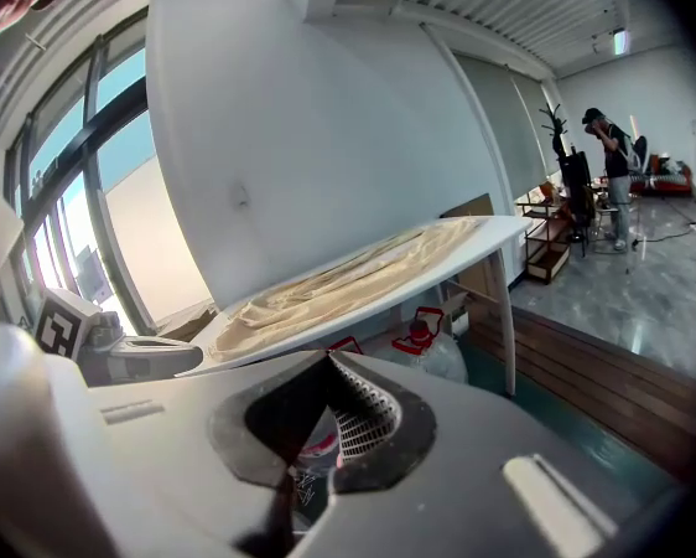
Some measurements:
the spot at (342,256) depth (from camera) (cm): 101.2
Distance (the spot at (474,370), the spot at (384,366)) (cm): 116.5
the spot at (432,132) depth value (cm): 102.1
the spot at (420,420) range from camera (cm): 4.9
